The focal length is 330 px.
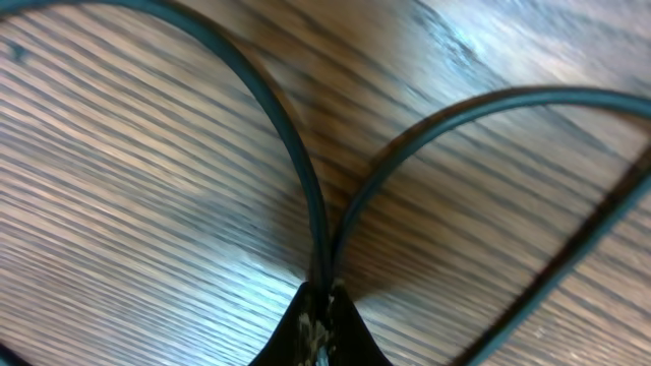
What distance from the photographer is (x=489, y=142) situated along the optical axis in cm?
8.1

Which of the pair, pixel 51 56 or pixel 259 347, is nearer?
pixel 51 56

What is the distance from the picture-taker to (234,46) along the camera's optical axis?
0.254ft

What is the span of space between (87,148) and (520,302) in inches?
5.04

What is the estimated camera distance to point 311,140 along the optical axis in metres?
0.08

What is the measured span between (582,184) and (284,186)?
0.249 ft

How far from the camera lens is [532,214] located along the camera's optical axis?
8.6cm

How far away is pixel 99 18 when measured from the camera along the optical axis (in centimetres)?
7.7

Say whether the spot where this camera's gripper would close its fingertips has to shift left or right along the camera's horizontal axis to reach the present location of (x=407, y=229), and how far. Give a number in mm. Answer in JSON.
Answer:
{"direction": "right", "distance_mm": 23}

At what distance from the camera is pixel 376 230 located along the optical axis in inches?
3.55

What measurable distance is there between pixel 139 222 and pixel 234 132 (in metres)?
0.04

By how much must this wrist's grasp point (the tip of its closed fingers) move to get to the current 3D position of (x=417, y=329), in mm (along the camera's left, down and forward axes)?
(-29, 11, 5)

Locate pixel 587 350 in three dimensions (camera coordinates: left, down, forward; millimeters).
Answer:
(-78, 50, 98)

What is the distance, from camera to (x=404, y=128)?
3.19 inches

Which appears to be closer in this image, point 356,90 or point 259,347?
point 356,90

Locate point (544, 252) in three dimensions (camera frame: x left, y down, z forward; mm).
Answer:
(-59, 19, 89)

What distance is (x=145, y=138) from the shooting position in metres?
0.09

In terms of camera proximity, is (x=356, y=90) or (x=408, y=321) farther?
(x=408, y=321)

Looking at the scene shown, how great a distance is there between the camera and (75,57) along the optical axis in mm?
81

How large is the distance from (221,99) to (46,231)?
0.227 ft

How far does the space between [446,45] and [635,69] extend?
4.3 centimetres

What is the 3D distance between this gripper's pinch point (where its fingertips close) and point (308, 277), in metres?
0.008

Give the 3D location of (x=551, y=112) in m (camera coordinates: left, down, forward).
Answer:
(-0.054, -0.017, 0.078)

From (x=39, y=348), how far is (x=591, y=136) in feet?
0.59

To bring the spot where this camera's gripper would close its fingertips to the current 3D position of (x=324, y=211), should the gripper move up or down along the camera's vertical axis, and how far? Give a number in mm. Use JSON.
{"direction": "up", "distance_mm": 26}
